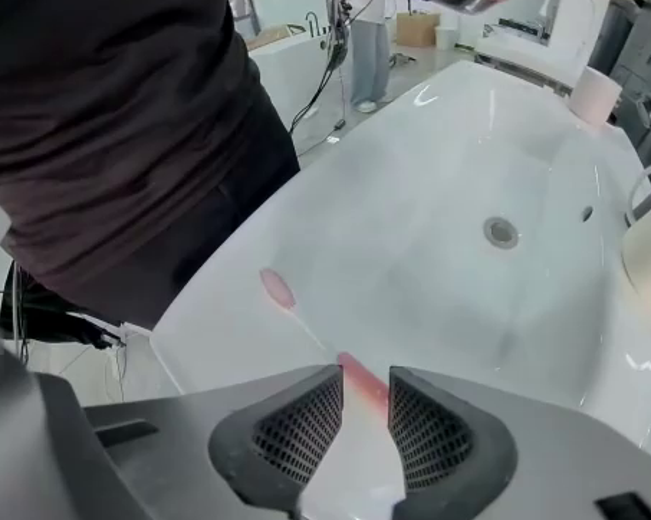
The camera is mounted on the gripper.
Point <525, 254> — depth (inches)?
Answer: Somewhere near 8 in.
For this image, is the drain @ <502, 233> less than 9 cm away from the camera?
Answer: no
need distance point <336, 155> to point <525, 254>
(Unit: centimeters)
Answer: Approximately 27 cm.
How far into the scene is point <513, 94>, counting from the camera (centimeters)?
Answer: Approximately 25 cm.
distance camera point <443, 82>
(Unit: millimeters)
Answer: Approximately 271 mm.
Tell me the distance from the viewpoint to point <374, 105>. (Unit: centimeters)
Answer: Estimated at 152 cm.
